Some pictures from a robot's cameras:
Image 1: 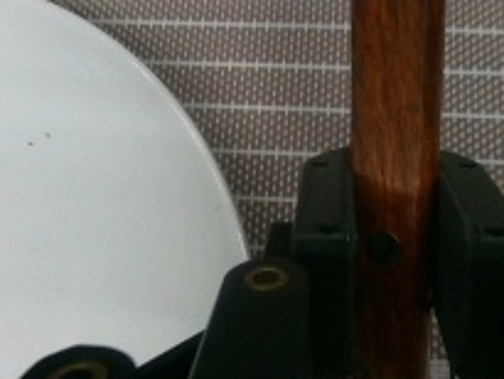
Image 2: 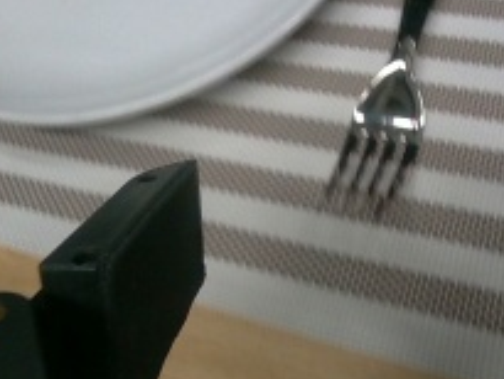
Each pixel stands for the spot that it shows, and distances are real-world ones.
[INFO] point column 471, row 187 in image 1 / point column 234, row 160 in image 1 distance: 74 millimetres
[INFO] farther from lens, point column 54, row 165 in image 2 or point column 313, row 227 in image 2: Point column 54, row 165 in image 2
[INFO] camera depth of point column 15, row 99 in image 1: 154 millimetres
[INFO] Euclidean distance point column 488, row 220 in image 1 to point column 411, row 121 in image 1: 19 millimetres
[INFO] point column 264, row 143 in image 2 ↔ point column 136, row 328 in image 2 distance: 116 millimetres
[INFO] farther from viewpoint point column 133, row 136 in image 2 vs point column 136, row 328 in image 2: Point column 133, row 136 in image 2
